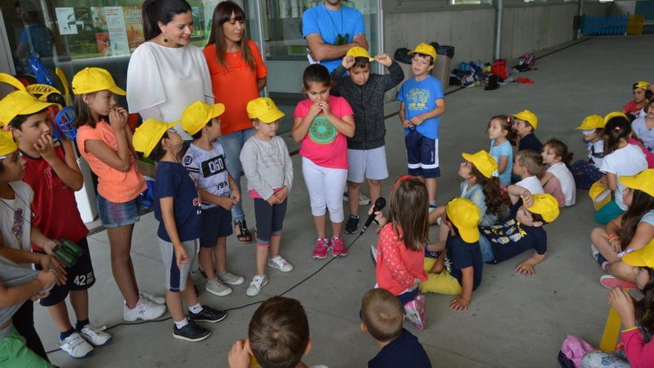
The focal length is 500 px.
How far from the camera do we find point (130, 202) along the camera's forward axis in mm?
2762

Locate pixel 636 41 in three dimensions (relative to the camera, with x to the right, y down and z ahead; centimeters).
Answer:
(1086, -501, 1747)

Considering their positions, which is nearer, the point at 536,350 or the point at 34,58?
the point at 536,350

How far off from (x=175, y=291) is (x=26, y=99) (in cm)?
121

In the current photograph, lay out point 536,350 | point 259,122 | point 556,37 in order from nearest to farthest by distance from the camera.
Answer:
1. point 536,350
2. point 259,122
3. point 556,37

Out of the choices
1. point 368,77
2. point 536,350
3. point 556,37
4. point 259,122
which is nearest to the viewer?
point 536,350

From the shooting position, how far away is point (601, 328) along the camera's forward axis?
8.96ft

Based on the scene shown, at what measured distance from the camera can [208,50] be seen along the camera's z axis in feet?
11.5

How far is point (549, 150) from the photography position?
4.33 m

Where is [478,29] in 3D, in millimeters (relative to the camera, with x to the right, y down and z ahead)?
(3671, -3734, 12023)

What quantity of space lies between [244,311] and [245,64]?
67.8 inches

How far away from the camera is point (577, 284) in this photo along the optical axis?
10.5 feet

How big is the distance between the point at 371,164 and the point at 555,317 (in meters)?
1.69

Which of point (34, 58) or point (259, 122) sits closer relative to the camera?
point (259, 122)

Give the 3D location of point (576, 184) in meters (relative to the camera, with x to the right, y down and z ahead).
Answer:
(2.42, 0.00, 4.82)

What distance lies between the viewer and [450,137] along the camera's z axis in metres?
6.60

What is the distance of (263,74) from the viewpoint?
3715 mm

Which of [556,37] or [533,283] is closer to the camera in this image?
[533,283]

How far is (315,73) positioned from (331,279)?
137cm

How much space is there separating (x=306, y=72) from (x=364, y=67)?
0.52 metres

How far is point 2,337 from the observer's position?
1.95 metres

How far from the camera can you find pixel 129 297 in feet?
9.71

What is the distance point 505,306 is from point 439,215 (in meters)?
0.94
